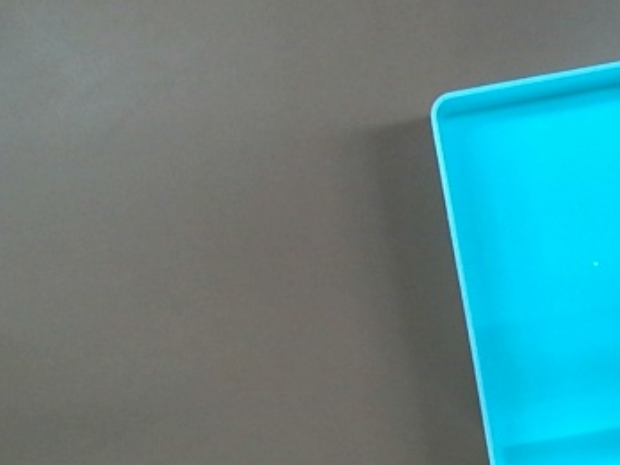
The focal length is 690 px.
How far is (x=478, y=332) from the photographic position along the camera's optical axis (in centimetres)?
58.5

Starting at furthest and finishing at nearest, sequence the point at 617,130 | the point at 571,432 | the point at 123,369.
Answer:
the point at 123,369
the point at 571,432
the point at 617,130

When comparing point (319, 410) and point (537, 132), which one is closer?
point (537, 132)

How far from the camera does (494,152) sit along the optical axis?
1.849 ft

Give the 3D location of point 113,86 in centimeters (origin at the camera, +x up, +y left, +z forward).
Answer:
(11.9, 15.8, 59.6)

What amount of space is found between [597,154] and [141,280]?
1.319 feet

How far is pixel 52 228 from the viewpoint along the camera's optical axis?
2.029 feet

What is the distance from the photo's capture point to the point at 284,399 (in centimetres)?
61.4

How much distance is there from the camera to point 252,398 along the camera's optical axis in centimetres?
61.7

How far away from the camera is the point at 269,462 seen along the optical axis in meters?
0.623

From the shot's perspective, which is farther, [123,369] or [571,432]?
[123,369]

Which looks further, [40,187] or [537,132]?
[40,187]

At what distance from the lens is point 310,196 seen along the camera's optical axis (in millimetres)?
588

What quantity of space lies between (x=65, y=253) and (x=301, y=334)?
0.696 ft

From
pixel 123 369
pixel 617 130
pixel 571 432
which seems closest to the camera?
pixel 617 130

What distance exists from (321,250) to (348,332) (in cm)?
7.5

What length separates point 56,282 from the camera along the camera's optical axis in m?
0.624

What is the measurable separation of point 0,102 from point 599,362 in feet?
1.812

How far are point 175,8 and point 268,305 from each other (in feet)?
0.836

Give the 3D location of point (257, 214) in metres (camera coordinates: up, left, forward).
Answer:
(0.014, 0.042, 0.595)

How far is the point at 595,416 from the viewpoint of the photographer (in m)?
0.582

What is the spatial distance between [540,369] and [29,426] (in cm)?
45.8

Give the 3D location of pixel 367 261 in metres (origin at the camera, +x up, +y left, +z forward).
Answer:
(-0.025, -0.050, 0.589)
